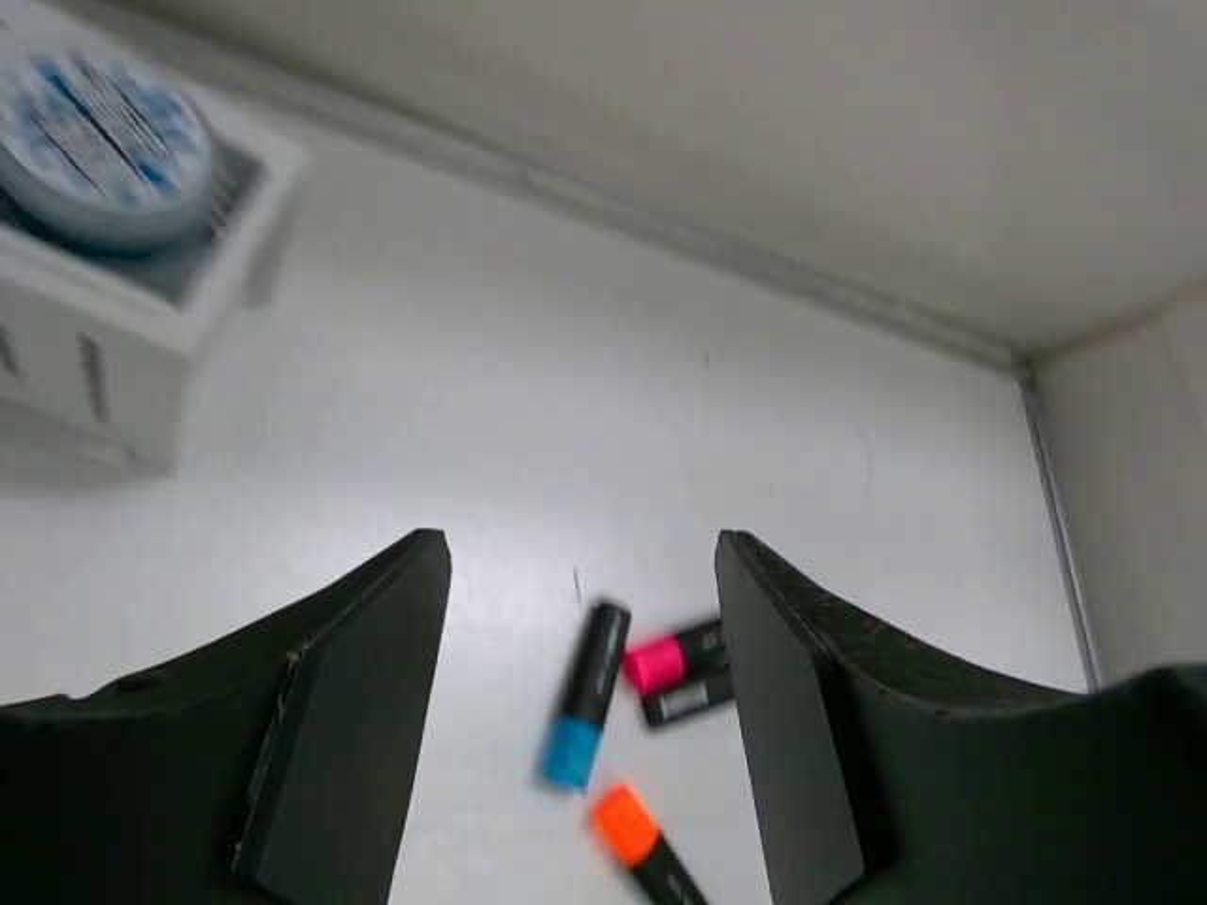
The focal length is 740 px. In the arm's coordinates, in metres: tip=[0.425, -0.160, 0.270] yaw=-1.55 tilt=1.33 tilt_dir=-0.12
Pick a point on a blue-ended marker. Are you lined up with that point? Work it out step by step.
Blue-ended marker: pixel (576, 734)
Spot straight below the gripper: (326, 680)
Offset right in the picture ≈ 0.130 m
Offset up in the picture ≈ -0.023 m
Picture right, in the arm's axes = (cos(yaw), sin(yaw)) = (cos(-1.55), sin(-1.55)) = (0.021, -1.000)
Picture up, in the arm's axes = (-sin(yaw), cos(yaw)) = (1.000, 0.021)
Move = offset right * picture right + offset up * picture up = 0.130 * (0.021, -1.000) + (-0.023) * (1.000, 0.021) = (-0.020, -0.130) m
Goal = tip + move = (0.425, -0.160) + (-0.020, -0.130) = (0.405, -0.290) m
Length of the move = sqrt((-0.020)^2 + (-0.130)^2) = 0.132 m
Lined up (within 0.02 m)? 0.132 >= 0.02, so no
